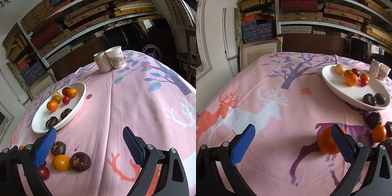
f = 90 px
<question>is the white oval plate at <41, 116> closer than 0.57 m to the camera
(yes/no)</question>
<answer>Yes</answer>
<question>is the drink can at <103, 62> closer than 0.84 m to the camera
(yes/no)</question>
<answer>Yes</answer>
<question>is the paper cup at <115, 57> closer than 0.52 m to the camera
(yes/no)</question>
<answer>Yes</answer>
